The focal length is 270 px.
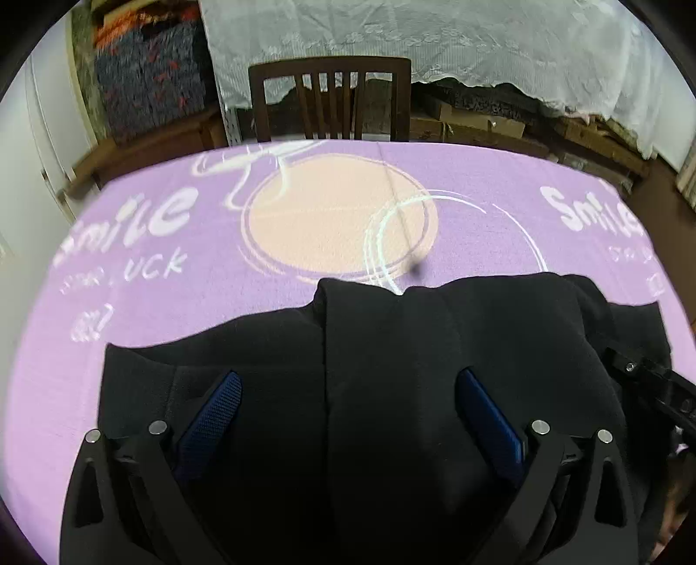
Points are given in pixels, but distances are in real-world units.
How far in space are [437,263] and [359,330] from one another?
3.00 inches

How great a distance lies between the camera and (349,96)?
0.45 meters

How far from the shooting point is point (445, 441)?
94mm

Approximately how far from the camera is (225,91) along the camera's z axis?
52.6 centimetres

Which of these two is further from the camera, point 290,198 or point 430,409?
point 290,198

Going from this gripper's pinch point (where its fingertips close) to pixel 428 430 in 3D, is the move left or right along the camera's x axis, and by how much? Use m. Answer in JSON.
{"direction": "right", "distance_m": 0.033}

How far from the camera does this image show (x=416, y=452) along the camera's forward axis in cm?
9.3

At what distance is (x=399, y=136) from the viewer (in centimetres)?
53.8

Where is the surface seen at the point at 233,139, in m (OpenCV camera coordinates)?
(-0.398, -0.536, 0.748)

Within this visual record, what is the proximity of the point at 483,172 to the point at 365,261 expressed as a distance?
186 mm

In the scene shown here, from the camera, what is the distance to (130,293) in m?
0.15

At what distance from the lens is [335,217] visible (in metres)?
0.19

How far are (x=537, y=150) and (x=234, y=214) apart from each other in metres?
1.05

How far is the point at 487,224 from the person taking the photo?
19.4 cm

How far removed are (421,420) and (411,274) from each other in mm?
91

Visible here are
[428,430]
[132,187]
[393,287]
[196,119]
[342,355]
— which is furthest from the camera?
[196,119]

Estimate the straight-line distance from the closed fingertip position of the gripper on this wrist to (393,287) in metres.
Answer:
0.06

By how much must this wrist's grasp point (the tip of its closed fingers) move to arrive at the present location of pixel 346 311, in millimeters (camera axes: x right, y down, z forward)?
(-1, -26, 5)

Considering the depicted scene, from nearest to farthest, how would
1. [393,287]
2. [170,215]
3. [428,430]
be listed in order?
[428,430], [393,287], [170,215]

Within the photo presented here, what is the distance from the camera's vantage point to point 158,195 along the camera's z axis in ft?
0.71

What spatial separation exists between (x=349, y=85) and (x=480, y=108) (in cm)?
49.5

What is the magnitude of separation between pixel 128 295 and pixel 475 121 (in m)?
0.97

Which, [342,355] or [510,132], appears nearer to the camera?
[342,355]

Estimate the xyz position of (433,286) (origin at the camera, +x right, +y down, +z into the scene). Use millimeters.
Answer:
(52, -5, 159)

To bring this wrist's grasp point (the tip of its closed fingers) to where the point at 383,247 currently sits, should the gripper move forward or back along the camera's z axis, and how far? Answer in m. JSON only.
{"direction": "forward", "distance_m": 0.046}

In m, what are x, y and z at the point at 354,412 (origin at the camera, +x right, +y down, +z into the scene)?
(0.002, 0.051, 0.107)
